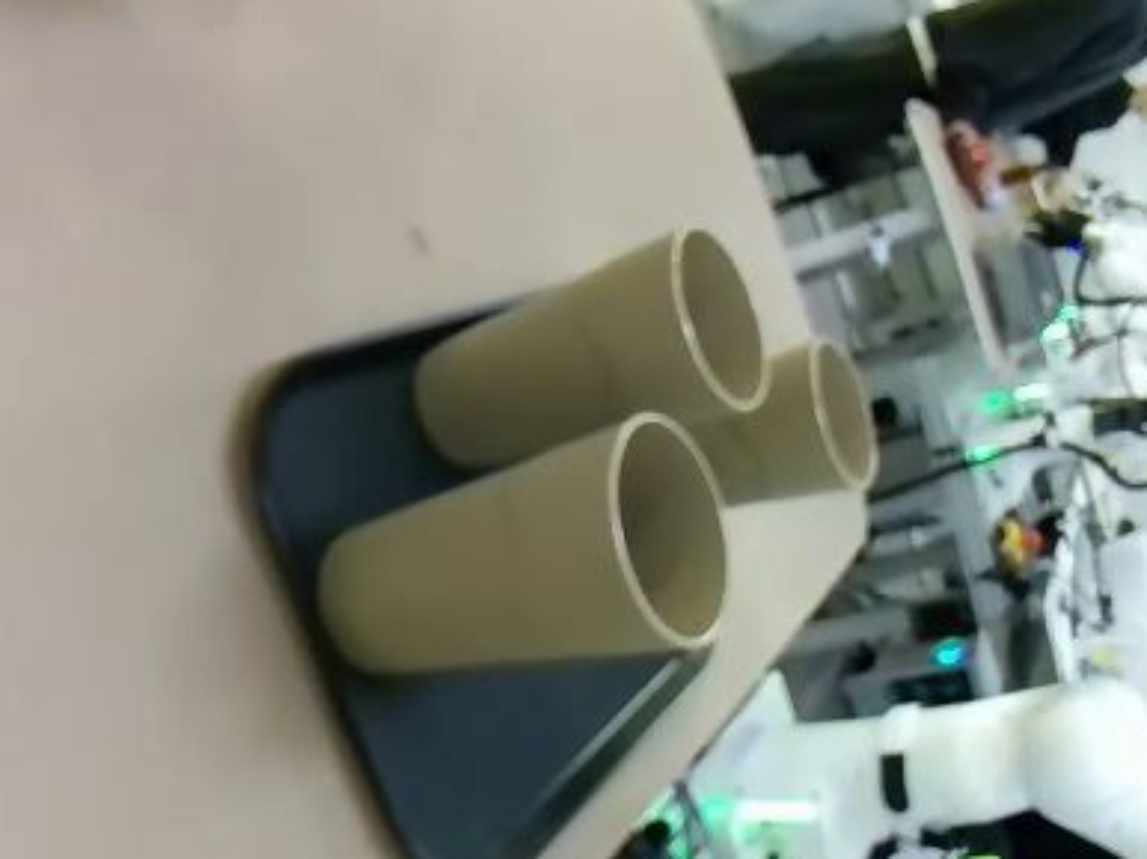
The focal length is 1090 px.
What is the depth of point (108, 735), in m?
0.360
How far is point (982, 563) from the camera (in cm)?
225.0
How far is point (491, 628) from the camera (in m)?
0.406
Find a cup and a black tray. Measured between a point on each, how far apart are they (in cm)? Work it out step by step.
Cup: at (652, 334), depth ≈ 44.7 cm
Black tray: at (482, 759), depth ≈ 52.0 cm
Offset in the image plane ≈ 20.9 cm
Depth offset = 52.0 − 44.7 = 7.3 cm
Distance = √(offset in the image plane² + depth offset²) = √(20.9² + 7.3²) = 22.1 cm
